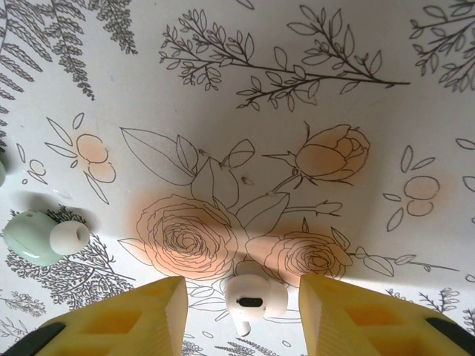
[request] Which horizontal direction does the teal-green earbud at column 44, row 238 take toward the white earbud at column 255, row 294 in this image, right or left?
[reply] Right
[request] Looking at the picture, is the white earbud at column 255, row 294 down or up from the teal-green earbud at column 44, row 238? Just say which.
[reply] Down
